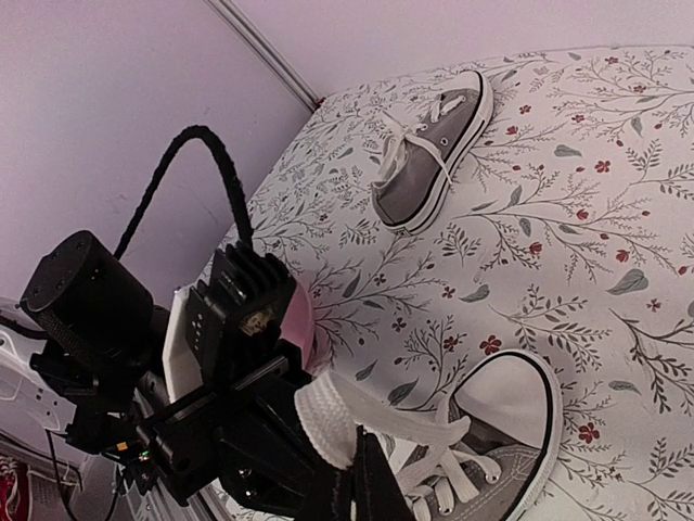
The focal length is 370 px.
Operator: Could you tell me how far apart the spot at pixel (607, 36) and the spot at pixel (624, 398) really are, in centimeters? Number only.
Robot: 44.6
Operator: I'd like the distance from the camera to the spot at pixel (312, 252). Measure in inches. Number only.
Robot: 19.0
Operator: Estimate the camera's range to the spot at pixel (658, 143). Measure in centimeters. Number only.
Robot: 25.2
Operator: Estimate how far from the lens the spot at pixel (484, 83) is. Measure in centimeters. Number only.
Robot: 40.5
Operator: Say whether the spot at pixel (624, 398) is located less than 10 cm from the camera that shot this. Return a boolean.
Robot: false
